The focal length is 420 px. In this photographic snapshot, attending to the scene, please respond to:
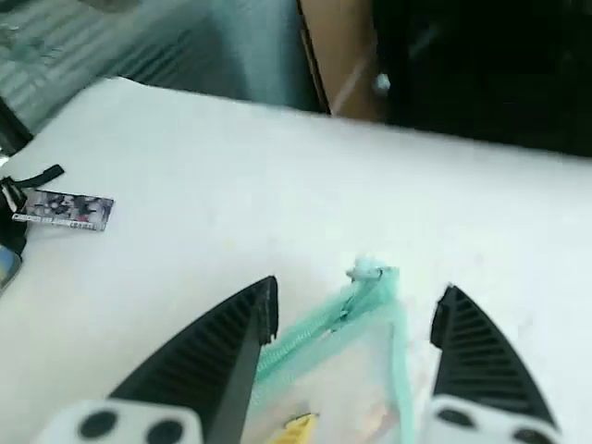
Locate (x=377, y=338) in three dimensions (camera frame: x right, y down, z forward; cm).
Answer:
(6.3, 10.2, 36.8)

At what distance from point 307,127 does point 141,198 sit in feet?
0.78

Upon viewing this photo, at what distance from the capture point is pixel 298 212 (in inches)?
18.92

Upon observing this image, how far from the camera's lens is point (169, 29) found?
0.92 meters

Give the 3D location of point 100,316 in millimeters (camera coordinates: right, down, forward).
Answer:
(-219, 100, 446)

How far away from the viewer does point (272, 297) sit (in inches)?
5.17

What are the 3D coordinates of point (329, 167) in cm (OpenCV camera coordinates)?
(2.9, -6.7, 51.4)

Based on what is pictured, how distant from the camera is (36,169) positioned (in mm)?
629

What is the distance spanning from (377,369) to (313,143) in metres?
0.30

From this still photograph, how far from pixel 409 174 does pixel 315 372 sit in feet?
0.81

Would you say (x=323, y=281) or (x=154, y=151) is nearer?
(x=323, y=281)

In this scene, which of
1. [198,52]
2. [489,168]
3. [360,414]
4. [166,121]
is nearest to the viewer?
[360,414]

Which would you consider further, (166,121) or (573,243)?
(166,121)

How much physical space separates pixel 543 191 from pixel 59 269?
548mm

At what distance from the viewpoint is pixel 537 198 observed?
42.9cm

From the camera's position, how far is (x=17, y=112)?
0.68 m

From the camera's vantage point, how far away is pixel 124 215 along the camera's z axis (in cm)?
53.2

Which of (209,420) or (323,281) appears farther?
(323,281)

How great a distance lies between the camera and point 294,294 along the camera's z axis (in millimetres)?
416

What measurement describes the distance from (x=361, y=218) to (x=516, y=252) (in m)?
0.15

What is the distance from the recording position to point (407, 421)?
32.4 cm

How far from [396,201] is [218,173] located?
0.23 meters

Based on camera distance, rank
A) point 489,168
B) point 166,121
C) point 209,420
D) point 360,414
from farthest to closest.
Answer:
1. point 166,121
2. point 489,168
3. point 360,414
4. point 209,420
